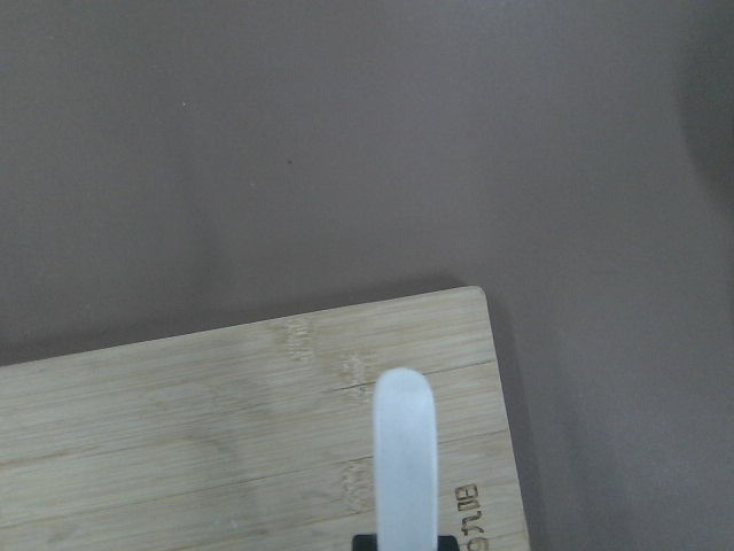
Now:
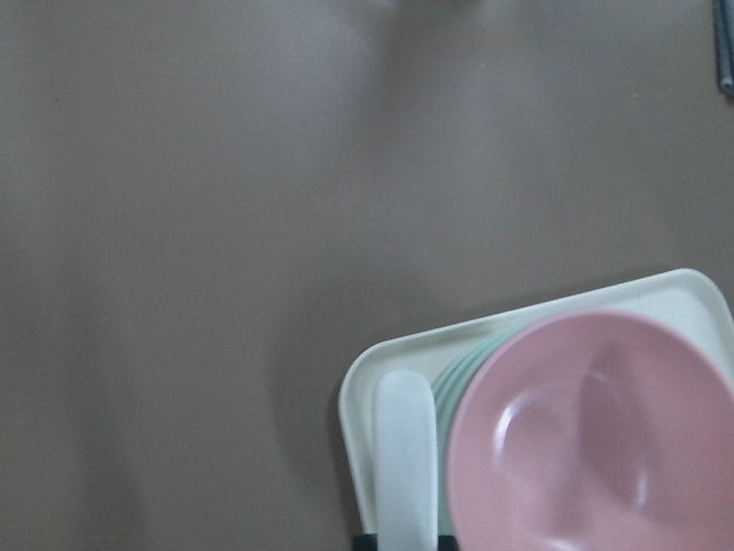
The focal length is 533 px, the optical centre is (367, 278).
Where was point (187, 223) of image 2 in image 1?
out of view
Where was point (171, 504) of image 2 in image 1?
[579, 198]
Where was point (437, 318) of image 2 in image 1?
out of view
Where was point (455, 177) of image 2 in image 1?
out of view
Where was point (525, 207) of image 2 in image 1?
out of view
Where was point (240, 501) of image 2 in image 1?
[644, 203]
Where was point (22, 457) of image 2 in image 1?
[442, 139]
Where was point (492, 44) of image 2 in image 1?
out of view
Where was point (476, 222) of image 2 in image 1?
out of view
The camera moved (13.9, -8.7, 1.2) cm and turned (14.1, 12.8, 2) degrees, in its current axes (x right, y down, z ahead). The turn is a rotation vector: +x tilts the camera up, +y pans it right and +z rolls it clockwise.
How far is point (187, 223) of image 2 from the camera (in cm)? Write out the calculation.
Match in image 1: out of view, so can't triangulate
Estimated depth: about 30.6 cm
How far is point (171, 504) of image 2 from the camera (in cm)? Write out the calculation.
Match in image 1: (579, 198)
Lens distortion: small
With the camera's turn undone = (579, 198) rotated by (-14.1, -12.8, -2) degrees = (448, 326)
Shift in x = 448 - 171 = 277 px
Pixels from centre = 448 - 367 = 81 px
Depth = (focal length * move right - pixels from centre * move ahead) / shift = (533 * 13.9 - 81 * 1.2) / 277 = (7408.7 - 97.2) / 277 = 7311.5 / 277 = 26.4 cm
